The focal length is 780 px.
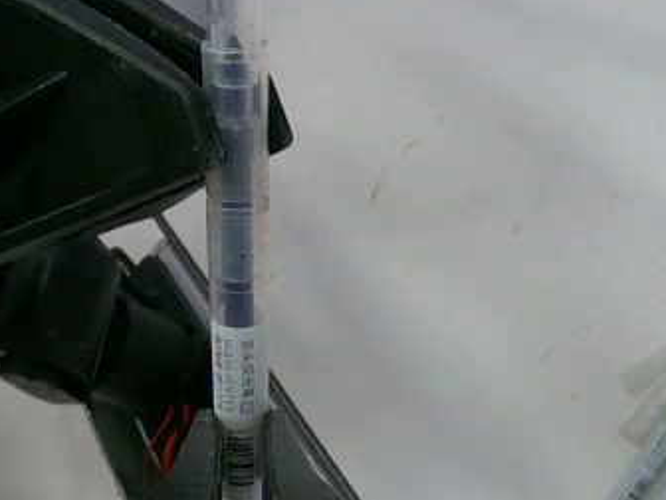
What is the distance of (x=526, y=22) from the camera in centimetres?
44.6

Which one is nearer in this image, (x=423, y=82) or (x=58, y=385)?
(x=58, y=385)

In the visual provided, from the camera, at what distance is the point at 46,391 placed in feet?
1.34

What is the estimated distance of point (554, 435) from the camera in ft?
1.10

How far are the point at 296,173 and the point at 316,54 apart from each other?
0.10 metres

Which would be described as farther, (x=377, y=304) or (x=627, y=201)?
(x=377, y=304)

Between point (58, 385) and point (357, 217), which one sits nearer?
point (58, 385)

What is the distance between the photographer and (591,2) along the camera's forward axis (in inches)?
16.70

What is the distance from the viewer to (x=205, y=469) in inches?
4.22

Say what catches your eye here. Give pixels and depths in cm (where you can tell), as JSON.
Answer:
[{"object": "green pen", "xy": [655, 449], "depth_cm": 30.5}, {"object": "clear pen", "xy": [236, 191]}]

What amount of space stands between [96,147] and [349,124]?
1.252ft

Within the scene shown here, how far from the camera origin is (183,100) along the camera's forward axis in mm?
111

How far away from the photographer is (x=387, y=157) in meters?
0.47

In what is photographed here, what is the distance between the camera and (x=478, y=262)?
398 millimetres

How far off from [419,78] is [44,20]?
14.64 inches

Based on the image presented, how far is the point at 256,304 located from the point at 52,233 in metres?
0.04

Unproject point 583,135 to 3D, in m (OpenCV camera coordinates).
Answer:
(0.119, -0.054, 0.392)

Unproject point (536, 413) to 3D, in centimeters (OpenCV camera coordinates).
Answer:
(8.8, 7.2, 34.5)
